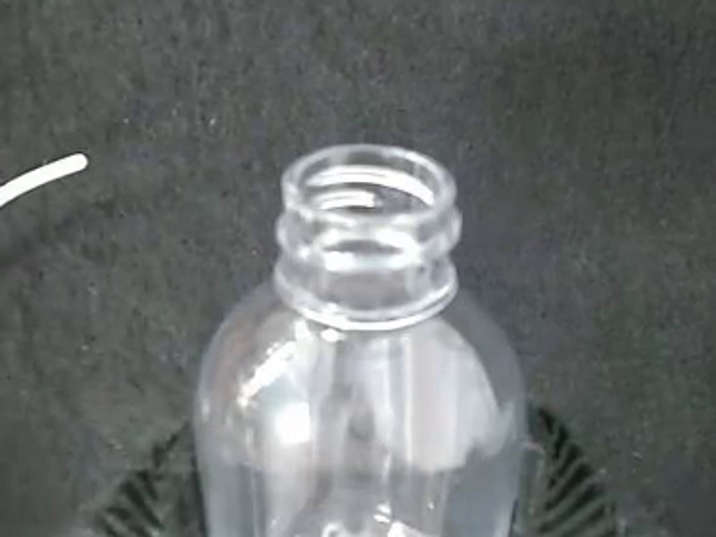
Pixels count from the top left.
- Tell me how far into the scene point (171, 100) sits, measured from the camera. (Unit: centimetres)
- 19.8 cm.
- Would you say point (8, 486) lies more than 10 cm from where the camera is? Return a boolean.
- True
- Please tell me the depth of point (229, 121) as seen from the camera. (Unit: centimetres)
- 19.7 cm.
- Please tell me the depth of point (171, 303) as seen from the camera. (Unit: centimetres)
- 20.3 cm.
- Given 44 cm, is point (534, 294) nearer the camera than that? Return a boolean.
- True
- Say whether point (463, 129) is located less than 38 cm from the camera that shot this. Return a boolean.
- True
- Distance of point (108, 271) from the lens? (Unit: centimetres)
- 20.4 cm.
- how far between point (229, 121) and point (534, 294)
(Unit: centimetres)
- 7.8 cm.
